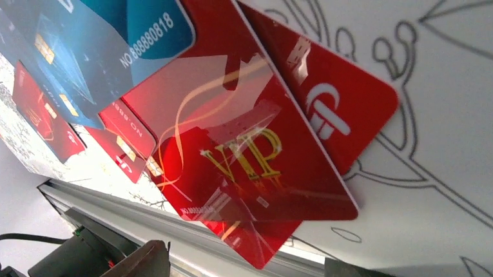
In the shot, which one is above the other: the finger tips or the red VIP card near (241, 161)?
The red VIP card near (241, 161) appears above the finger tips in the shot.
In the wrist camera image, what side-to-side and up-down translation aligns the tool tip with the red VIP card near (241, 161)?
0.3 centimetres to the left and 4.1 centimetres up, roughly.
